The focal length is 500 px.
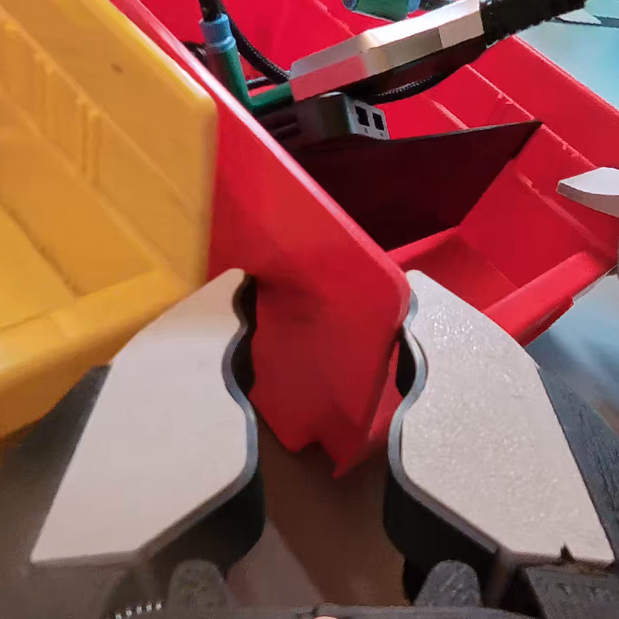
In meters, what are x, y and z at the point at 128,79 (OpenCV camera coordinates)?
(-0.044, -0.057, 0.125)

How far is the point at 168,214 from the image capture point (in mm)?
136

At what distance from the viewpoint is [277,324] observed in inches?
5.74

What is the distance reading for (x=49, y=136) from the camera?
0.538 feet

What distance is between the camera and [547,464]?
7.3 cm

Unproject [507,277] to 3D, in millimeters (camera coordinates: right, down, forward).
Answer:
(116, -19, 283)

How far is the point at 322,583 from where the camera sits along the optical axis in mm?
156

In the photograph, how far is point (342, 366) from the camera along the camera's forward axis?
0.131 m

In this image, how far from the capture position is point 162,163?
0.130m

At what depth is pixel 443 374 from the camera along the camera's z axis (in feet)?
0.297

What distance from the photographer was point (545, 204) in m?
0.258
